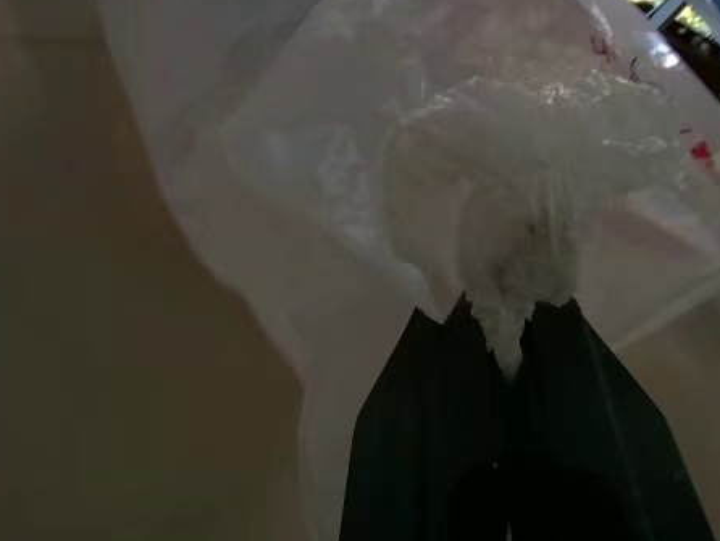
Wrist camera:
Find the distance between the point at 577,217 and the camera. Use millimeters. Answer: 77 millimeters
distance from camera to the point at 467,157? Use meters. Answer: 0.081 meters
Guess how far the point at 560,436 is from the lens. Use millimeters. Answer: 61 millimeters
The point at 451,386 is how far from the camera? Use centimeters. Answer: 6.6 centimeters
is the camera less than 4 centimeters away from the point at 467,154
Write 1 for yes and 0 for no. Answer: 0
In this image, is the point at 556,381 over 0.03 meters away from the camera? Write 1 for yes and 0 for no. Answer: 1
